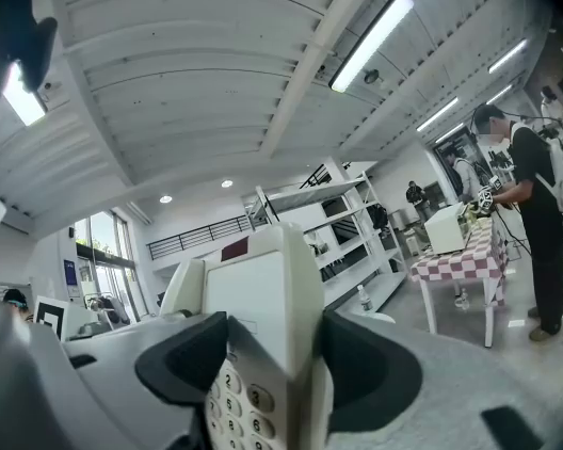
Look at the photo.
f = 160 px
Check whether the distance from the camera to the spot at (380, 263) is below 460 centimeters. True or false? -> true
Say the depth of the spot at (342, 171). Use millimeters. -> around 3169 millimeters
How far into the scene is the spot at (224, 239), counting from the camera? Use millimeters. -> around 7554 millimeters
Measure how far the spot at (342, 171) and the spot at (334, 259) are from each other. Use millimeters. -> around 2167 millimeters
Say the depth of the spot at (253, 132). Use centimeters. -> around 209.7 centimeters
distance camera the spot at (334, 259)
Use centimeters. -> around 176.3 centimeters
